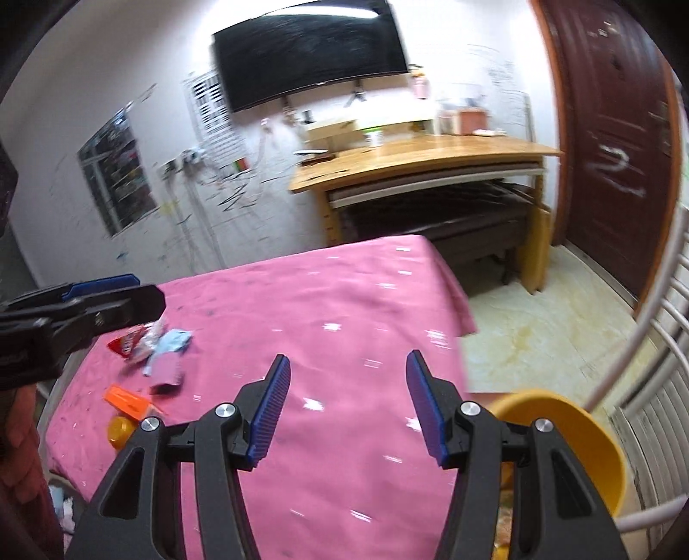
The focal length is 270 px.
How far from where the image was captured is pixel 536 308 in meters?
1.085

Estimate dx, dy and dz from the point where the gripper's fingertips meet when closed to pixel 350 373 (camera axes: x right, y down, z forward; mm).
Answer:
(3, 23, 65)

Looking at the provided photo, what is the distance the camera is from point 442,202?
108.2 centimetres

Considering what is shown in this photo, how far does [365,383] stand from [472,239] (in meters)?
1.012

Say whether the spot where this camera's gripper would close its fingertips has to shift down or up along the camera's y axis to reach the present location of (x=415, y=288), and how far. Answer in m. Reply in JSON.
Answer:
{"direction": "up", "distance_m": 0.042}

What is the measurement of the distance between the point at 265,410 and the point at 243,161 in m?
1.538

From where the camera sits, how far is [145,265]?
1555mm

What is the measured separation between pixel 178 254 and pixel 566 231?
2.720 meters

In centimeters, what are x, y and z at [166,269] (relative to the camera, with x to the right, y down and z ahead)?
(-129.7, -17.9, 159.6)

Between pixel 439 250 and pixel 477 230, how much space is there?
0.197 m

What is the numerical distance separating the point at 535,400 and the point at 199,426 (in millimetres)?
318

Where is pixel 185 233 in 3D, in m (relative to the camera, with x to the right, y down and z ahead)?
(-1.043, -0.397, 1.471)

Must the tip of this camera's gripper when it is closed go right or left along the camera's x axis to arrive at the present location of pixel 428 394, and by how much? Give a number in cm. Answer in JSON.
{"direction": "right", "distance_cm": 2.9}

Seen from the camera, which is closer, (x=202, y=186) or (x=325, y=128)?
(x=325, y=128)

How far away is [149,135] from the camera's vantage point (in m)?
1.056

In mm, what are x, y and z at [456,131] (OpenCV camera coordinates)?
(605, -887, 1153)

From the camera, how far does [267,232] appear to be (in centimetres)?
155.4

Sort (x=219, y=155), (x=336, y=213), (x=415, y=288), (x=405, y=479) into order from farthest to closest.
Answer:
(x=219, y=155) → (x=336, y=213) → (x=415, y=288) → (x=405, y=479)

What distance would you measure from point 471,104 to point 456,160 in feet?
2.748

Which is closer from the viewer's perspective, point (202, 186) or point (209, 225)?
point (202, 186)

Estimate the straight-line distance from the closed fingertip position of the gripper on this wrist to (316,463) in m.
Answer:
0.074

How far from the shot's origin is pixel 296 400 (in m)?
0.184

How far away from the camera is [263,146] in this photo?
1.250 metres

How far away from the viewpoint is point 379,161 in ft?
2.751

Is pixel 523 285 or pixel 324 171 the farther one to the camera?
pixel 523 285

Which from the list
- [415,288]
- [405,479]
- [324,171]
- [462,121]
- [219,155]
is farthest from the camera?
[219,155]

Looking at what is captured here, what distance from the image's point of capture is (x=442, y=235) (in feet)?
3.181
